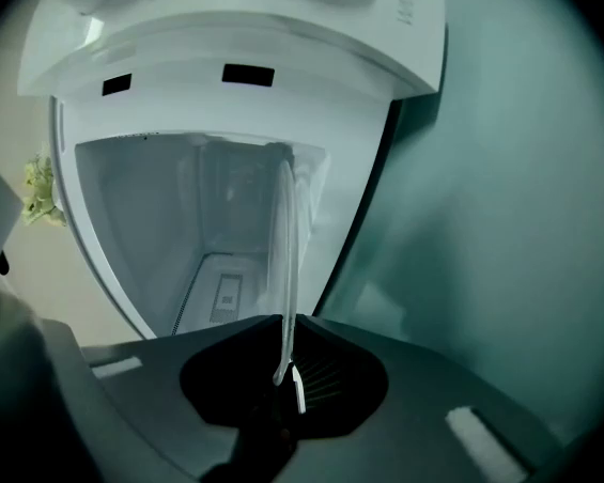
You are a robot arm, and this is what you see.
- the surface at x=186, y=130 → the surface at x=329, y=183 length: 3.6 inches.
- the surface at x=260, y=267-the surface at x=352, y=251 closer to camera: The surface at x=352, y=251.
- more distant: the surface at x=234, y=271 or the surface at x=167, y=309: The surface at x=234, y=271.
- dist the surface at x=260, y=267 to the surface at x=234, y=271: 2.6 inches.
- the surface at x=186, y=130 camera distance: 2.6 inches.
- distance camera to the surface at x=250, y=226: 15.3 inches.
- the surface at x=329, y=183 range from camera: 4.0 inches.
